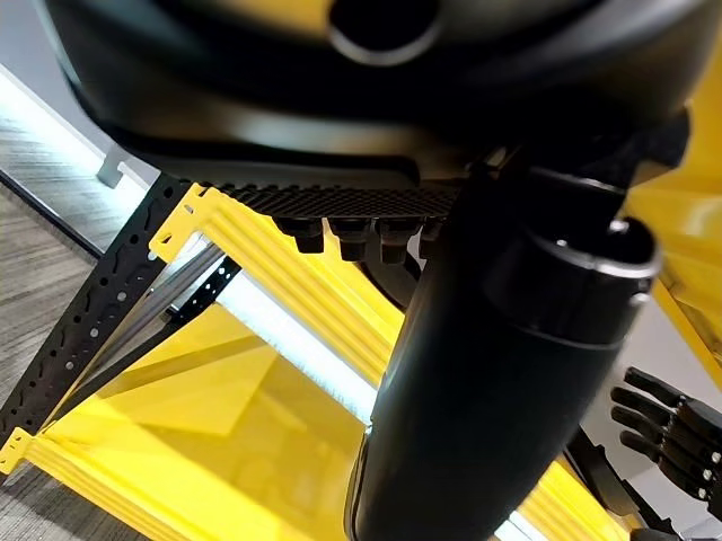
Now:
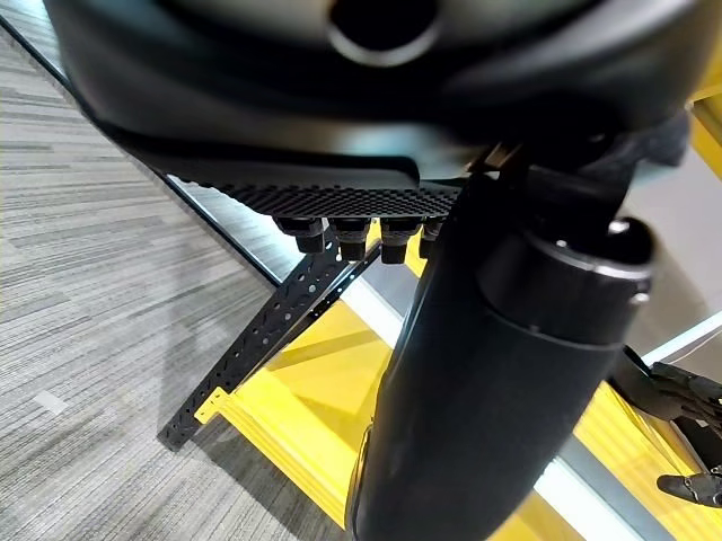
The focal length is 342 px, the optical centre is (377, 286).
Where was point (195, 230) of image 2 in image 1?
[11, 222]
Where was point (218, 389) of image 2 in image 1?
[17, 430]
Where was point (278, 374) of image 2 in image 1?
[113, 401]
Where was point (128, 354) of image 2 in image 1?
out of view
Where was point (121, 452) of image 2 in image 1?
out of view
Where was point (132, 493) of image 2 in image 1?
out of view
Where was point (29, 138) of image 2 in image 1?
out of view
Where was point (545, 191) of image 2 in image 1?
on the gripper
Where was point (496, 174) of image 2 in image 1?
on the gripper
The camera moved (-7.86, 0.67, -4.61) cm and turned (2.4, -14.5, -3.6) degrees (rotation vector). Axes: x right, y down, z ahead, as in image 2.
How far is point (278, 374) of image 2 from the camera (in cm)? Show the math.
Match in image 1: (113, 401)
Lens distortion: small
Without the rotation = (113, 401) rotated by (-2.4, 14.5, 3.6) degrees = (222, 387)
Parallax in x = 222 − 278 = -56 px
Pixels from centre = 222 − 377 = -155 px
Depth = (focal length × move right − pixels from centre × move ahead) / parallax = (342 × (-7.86) − (-155) × (-4.61)) / (-56) = (-2688.12 − 714.55) / (-56) = -3402.67 / (-56) = 60.8 cm
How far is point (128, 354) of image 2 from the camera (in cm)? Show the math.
Match in image 1: out of view, so can't triangulate
Depth ≈ 63.4 cm
